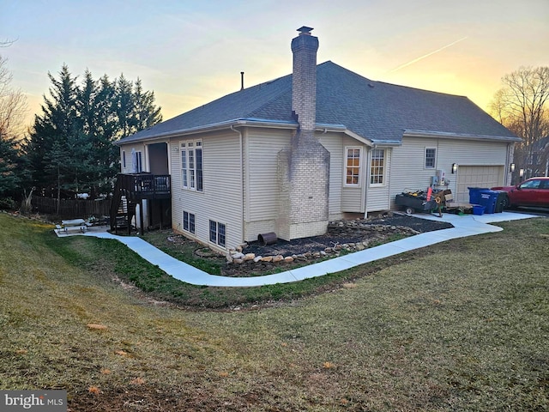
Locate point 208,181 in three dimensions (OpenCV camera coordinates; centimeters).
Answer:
(-267, -98, 1329)

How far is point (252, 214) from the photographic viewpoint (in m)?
11.3

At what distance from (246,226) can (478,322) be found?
7.40 meters

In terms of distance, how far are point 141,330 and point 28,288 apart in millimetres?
3297

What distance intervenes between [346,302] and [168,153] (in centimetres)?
1317

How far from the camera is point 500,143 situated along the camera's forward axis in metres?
19.5

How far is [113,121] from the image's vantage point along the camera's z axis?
30.9m

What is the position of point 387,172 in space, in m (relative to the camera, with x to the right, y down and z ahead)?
(4.84, -1.45, 14.20)

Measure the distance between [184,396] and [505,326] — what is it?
15.4 feet

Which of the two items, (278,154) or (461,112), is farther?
(461,112)

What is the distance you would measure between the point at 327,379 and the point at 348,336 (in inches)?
49.9

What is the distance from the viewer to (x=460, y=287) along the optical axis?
6.70 m

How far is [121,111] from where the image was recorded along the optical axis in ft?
107

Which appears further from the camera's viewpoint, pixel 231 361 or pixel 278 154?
pixel 278 154

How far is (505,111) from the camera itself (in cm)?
3769

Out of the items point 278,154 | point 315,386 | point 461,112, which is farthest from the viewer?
point 461,112

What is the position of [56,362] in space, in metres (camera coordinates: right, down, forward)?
(-2.13, 1.53, 3.23)

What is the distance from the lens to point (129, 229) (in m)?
16.9

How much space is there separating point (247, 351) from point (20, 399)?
2.54 metres

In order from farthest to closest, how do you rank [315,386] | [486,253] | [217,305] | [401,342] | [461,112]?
1. [461,112]
2. [486,253]
3. [217,305]
4. [401,342]
5. [315,386]

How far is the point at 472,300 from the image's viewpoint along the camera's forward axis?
19.7 ft

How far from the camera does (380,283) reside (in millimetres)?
7312

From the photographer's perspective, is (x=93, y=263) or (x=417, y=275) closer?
(x=417, y=275)
